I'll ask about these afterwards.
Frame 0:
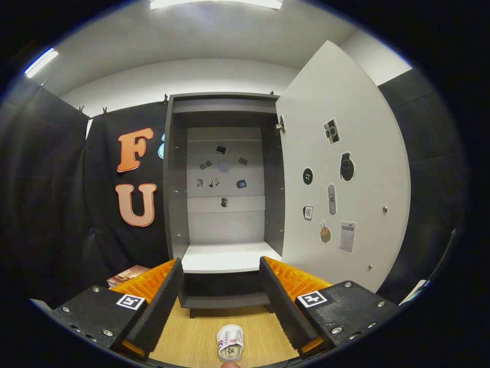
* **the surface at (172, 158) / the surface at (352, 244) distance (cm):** 49.2
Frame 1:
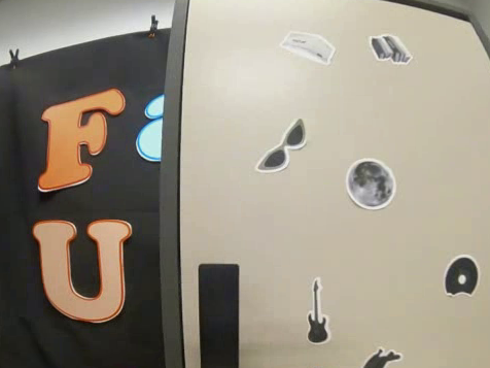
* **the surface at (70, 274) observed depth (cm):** 76.6
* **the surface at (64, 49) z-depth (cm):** 95.0
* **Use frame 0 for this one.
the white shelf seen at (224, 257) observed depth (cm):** 50.4
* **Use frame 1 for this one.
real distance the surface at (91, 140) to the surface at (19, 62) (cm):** 54.9
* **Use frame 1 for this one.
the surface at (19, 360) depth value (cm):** 68.3
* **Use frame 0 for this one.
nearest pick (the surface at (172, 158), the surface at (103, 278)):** surface at (172, 158)
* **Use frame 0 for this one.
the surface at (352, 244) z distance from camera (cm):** 22.6
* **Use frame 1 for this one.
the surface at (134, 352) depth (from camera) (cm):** 71.1
